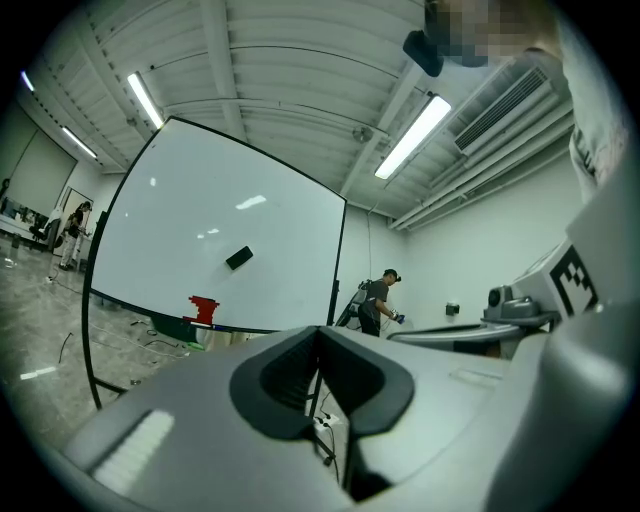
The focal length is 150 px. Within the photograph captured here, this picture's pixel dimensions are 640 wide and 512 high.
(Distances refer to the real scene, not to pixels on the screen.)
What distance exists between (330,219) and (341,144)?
1295mm

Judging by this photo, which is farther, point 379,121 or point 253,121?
point 253,121

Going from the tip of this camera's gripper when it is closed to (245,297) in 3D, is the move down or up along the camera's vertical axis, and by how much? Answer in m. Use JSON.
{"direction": "down", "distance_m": 0.113}

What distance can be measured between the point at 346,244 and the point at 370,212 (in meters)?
0.80

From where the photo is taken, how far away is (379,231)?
246.3 cm

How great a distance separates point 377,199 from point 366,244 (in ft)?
2.46

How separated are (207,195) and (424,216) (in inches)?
106.97

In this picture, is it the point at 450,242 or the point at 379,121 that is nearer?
the point at 379,121

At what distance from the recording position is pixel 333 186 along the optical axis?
222.9 centimetres

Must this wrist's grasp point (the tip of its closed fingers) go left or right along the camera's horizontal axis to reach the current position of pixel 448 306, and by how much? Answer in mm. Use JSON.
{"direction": "right", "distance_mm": 1488}

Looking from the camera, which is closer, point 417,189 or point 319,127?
point 319,127

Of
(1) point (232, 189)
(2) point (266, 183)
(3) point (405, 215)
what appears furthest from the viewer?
(3) point (405, 215)

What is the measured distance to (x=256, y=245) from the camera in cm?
58.5

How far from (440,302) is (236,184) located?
7.863 ft

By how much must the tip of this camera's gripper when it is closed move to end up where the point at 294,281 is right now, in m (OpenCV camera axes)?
(-0.124, 0.067, 0.557)

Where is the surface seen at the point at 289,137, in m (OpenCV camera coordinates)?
(-0.363, -1.389, 1.503)

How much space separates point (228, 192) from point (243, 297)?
0.42 m

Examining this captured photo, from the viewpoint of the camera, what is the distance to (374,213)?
2.52 meters

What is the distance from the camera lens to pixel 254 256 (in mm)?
576

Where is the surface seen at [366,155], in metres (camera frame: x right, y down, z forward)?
(0.489, -1.054, 1.393)

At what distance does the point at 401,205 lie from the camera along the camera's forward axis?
7.336 feet

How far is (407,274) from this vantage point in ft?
7.68

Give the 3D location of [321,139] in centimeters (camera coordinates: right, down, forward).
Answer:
(1.4, -132.3, 148.2)

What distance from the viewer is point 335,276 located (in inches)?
31.55

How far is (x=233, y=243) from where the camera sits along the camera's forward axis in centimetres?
53.3

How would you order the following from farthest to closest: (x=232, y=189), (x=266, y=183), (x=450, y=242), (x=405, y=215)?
(x=405, y=215), (x=450, y=242), (x=266, y=183), (x=232, y=189)

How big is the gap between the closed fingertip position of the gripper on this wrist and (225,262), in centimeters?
54.1
